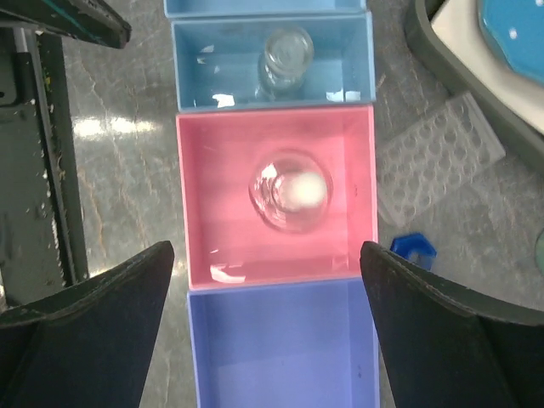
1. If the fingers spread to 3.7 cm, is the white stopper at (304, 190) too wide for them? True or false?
false
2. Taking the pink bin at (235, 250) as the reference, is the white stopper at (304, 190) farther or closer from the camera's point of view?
closer
